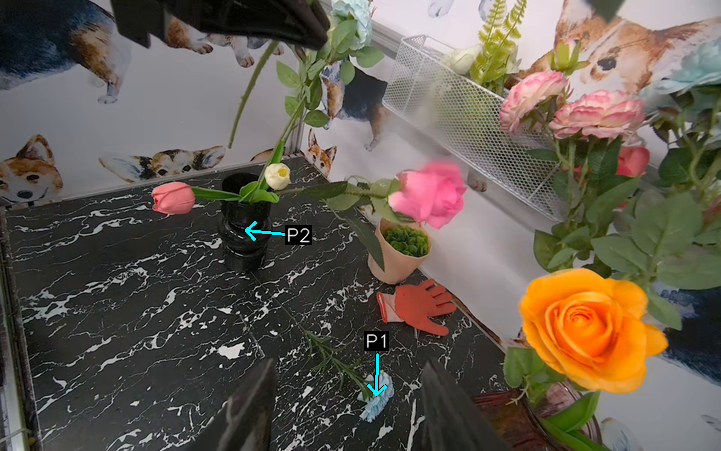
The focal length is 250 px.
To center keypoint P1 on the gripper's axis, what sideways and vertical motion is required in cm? 4.1 right, 31.8 down
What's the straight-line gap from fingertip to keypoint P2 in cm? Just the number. 42.5
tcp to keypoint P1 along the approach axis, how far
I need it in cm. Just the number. 19.1
